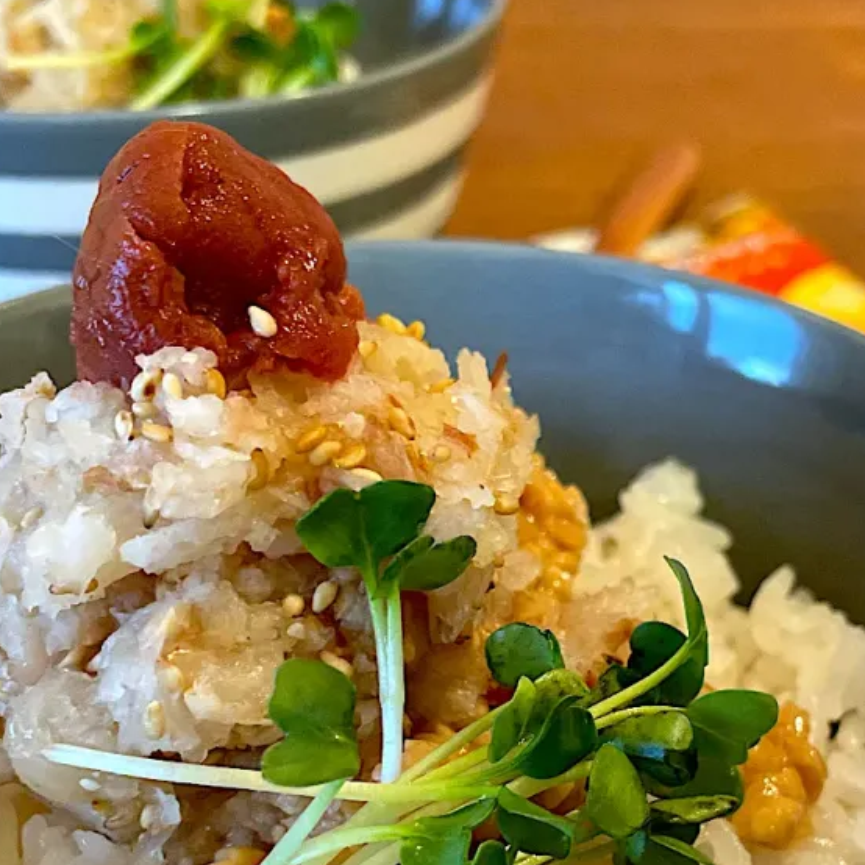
the red pickled plum at (210, 263) → the green garnish at (444, 800) length (metres) ... 0.055
the green garnish at (444, 800) distance from viewpoint (metres) ... 0.229
pixel (797, 580) → the green sprout leaf at (311, 726) length (metres) ... 0.091
the red pickled plum at (210, 263) vs pixel (797, 580) nearer ... red pickled plum at (210, 263)
nearer item, the green sprout leaf at (311, 726) vs pixel (714, 397) ... green sprout leaf at (311, 726)
pixel (86, 758) z distance from camera (metres) ... 0.232
camera depth of pixel (219, 452) (metres) ... 0.225
